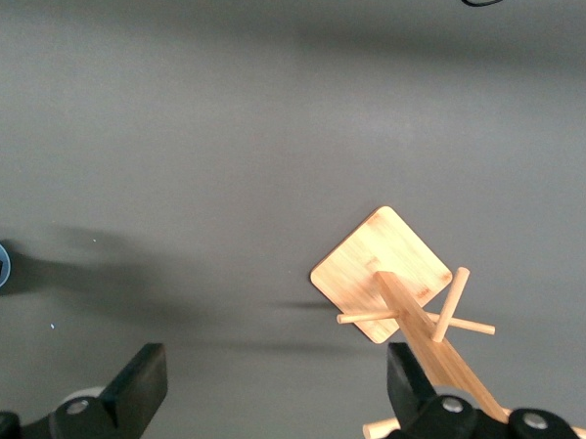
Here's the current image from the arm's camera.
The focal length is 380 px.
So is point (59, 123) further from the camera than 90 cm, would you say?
No.

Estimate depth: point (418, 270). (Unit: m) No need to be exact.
0.56 m.

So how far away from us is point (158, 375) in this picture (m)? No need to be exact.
0.15 m.

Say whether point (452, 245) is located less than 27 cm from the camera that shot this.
No.

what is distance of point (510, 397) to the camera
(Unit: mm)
612 mm.

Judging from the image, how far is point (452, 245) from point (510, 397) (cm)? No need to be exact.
28 cm.

